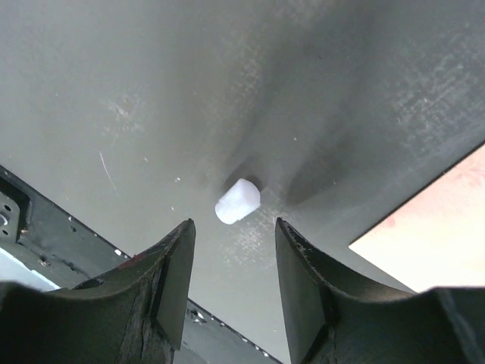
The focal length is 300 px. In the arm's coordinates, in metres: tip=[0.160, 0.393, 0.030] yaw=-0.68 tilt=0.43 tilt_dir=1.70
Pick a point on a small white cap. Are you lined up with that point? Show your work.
Small white cap: pixel (241, 200)
Going straight down, the gripper lands at: (237, 219)
Error right in the image: about 0.002 m
Error up in the image: about 0.012 m
Image right, in the arm's axes = (cos(yaw), sin(yaw)) = (cos(-0.68), sin(-0.68)) = (0.778, -0.629)
Image up, in the arm's axes = (-sin(yaw), cos(yaw)) = (0.629, 0.778)
Move = error right * image right + error up * image up = 0.002 * (0.778, -0.629) + 0.012 * (0.629, 0.778) = (0.009, 0.008) m
Goal = tip + move = (0.160, 0.393) + (0.009, 0.008) = (0.169, 0.401) m
Distance to move = sqrt(0.009^2 + 0.008^2) = 0.012 m
Lined up (within 0.02 m)? 0.012 < 0.02, so yes
